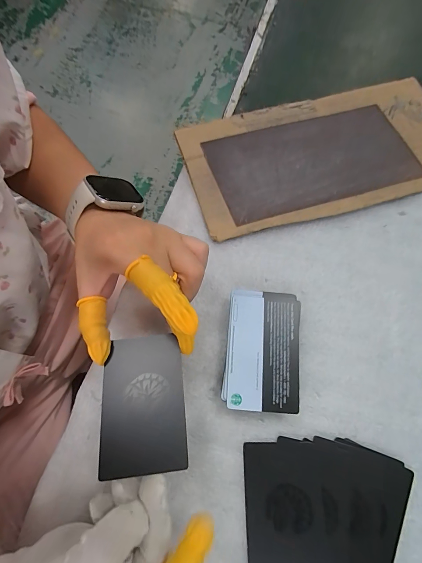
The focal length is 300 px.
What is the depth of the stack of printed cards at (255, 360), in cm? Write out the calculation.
Opposite edges: (268, 292), (259, 412)
Physical size ≈ 9.7 cm
Size in the image = √((268 - 259)² + (412 - 292)²) = 120 px
Distance from the camera = focal length · physical size / size in the image = 300 · 9.7 / 120 = 24.2 cm
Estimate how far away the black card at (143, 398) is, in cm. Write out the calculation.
Opposite edges: (134, 337), (143, 475)
Physical size ≈ 9.2 cm
Size in the image = √((143 - 134)² + (475 - 337)²) = 138 px
Distance from the camera = focal length · physical size / size in the image = 300 · 9.2 / 138 = 20.0 cm
